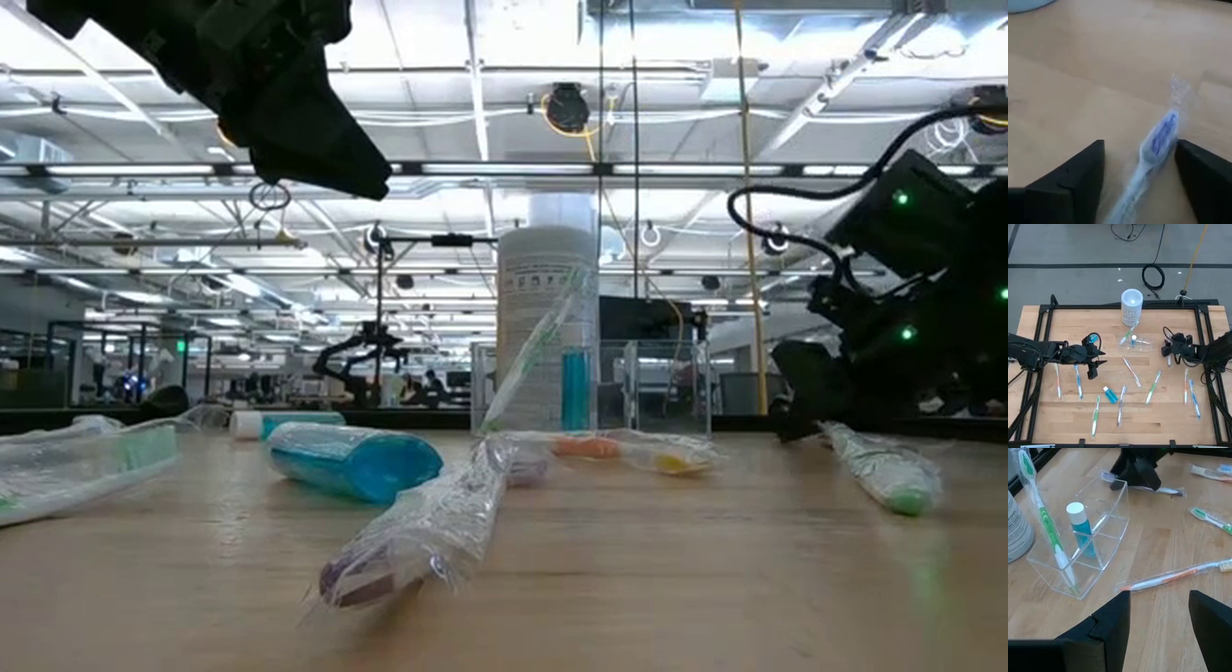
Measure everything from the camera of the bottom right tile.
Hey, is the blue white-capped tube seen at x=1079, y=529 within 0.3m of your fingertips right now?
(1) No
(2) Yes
(2)
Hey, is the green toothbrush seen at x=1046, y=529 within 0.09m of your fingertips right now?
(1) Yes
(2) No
(2)
